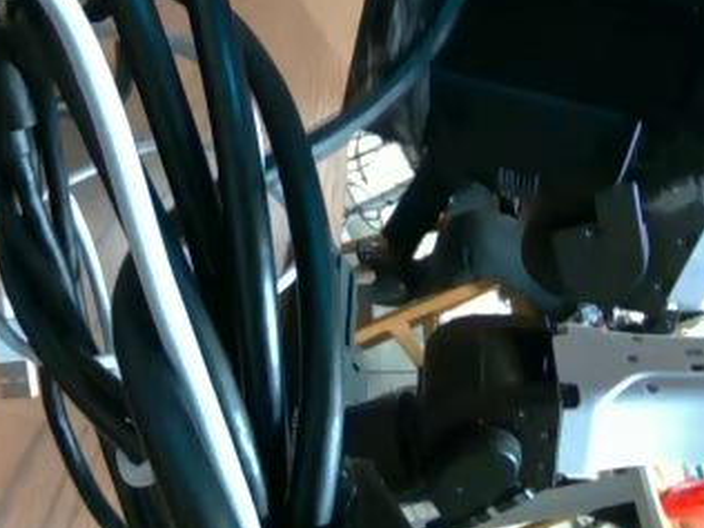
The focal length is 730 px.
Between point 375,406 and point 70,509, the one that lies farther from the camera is point 375,406.
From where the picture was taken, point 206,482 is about 6.9 cm away.
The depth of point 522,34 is 18.1 cm.
